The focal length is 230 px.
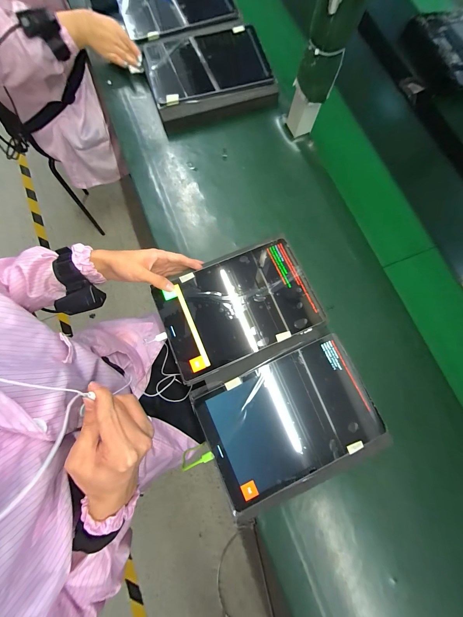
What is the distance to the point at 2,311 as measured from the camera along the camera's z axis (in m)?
0.234

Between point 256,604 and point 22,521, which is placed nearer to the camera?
point 22,521

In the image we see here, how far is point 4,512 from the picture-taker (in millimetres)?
191

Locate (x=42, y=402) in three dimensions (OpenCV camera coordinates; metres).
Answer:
(-0.198, 0.098, 0.246)

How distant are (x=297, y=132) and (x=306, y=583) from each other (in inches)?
30.97

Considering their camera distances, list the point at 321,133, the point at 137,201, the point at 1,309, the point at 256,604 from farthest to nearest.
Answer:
the point at 137,201 → the point at 256,604 → the point at 321,133 → the point at 1,309

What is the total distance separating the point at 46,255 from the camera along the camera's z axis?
1.152 feet

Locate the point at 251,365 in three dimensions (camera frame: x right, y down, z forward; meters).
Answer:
(0.032, 0.091, 0.373)

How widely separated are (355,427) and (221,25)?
34.37 inches

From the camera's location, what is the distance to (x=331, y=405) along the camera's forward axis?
0.361m

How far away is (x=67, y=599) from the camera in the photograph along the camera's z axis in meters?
0.259

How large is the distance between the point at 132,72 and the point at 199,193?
0.360 m

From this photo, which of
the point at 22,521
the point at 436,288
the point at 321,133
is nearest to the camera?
the point at 22,521

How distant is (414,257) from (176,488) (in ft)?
3.905

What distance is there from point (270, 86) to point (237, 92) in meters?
0.072

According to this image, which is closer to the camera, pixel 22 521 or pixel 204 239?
pixel 22 521

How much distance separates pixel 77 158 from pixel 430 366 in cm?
110.1

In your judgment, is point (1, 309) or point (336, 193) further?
point (336, 193)

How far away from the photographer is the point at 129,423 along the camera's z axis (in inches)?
9.36

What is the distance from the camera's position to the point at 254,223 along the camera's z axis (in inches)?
18.38

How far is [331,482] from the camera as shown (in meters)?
0.387

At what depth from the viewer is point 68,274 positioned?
1.179ft

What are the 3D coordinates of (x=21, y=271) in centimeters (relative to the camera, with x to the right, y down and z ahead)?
(-30.9, -5.5, 34.4)
